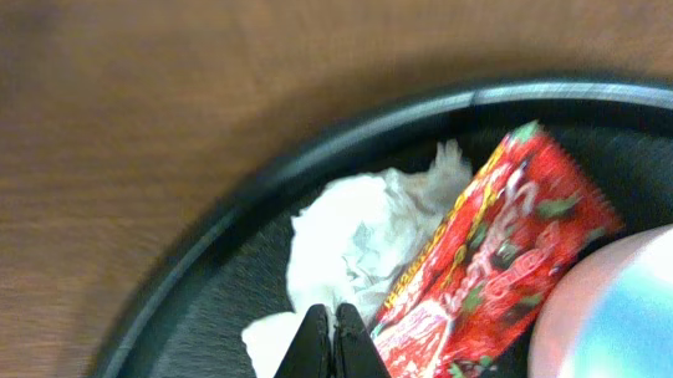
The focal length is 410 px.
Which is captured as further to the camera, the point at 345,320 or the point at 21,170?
the point at 21,170

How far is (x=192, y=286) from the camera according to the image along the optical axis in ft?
0.497

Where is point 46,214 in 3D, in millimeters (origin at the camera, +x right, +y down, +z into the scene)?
(-123, 11, 170)

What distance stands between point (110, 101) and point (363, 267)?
0.128 metres

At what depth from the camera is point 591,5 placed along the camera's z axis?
161mm

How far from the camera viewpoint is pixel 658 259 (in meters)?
0.105

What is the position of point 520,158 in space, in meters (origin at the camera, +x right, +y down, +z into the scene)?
(0.057, -0.009, 0.123)

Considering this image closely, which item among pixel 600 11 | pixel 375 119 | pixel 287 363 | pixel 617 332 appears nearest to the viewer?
pixel 287 363

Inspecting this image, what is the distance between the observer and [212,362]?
0.156m

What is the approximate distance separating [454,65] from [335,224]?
3.19 inches

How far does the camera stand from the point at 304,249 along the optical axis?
0.151 meters

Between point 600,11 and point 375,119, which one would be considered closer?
point 375,119

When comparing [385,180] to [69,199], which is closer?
[385,180]

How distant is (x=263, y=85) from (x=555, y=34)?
0.397ft

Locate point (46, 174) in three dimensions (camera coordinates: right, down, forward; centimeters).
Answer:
(-12.4, -0.6, 17.2)

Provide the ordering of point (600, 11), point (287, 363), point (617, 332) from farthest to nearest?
1. point (600, 11)
2. point (617, 332)
3. point (287, 363)

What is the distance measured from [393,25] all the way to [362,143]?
59mm

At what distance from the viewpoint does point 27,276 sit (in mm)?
169

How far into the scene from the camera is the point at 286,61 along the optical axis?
0.550 feet

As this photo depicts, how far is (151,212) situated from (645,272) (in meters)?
0.171

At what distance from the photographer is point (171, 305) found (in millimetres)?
149

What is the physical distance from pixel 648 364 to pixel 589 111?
0.275 ft

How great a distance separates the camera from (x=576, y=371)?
11.3 cm
